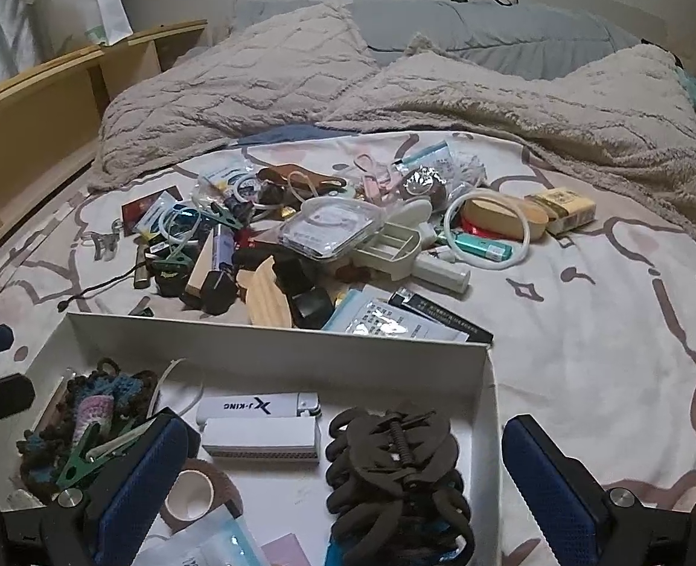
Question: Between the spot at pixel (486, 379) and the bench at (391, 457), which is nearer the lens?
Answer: Not in the image

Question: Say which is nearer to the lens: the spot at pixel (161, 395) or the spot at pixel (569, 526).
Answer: The spot at pixel (569, 526)

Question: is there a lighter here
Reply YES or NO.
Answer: YES

